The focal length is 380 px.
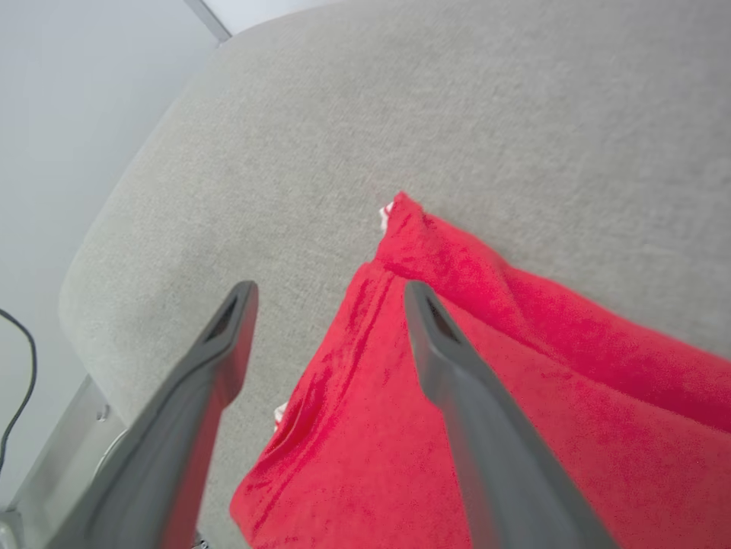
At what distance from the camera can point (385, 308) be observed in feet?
0.61

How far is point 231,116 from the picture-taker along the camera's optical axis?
0.40m

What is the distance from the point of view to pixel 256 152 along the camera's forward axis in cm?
33.7

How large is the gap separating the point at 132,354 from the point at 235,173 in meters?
0.19

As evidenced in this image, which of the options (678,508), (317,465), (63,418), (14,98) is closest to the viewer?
(678,508)

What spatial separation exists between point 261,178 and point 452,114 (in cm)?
16.3

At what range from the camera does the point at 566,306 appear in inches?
6.53

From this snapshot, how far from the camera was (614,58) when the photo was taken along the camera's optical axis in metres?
0.22

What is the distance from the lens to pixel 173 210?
1.195ft

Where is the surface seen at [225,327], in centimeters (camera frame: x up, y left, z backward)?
(-1.3, 3.4, -8.7)

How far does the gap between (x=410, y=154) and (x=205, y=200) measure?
0.20 meters

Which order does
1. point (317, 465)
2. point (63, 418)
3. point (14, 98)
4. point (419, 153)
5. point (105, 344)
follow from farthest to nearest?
point (63, 418) → point (14, 98) → point (105, 344) → point (419, 153) → point (317, 465)

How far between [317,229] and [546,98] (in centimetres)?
16.2

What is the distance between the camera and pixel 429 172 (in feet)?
0.78

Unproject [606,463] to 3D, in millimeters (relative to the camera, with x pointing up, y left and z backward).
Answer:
(-66, -84, -137)

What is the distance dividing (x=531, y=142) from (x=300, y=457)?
20.8 cm

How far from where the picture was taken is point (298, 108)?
1.110 ft

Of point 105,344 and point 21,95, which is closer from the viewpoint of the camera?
point 105,344

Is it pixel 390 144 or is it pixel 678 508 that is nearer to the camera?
pixel 678 508

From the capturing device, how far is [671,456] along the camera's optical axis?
0.13 metres

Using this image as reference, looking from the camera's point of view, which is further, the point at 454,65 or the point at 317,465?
the point at 454,65

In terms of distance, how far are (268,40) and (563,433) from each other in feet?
1.72

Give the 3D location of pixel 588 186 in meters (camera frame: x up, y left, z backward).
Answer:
(0.044, -0.110, -0.194)
